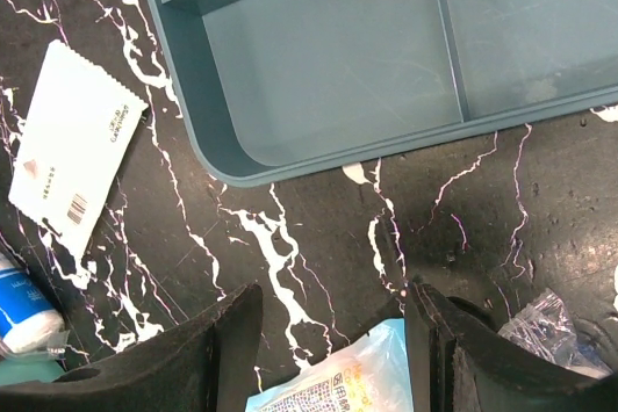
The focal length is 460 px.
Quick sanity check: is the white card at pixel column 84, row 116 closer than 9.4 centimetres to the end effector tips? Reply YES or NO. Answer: NO
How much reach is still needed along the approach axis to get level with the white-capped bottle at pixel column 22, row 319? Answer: Estimated 48 millimetres.
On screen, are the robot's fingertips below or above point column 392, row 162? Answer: In the image, the robot's fingertips are below point column 392, row 162.
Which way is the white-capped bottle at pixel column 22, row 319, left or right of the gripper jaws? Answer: The answer is left.
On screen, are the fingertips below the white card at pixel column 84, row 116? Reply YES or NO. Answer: YES.
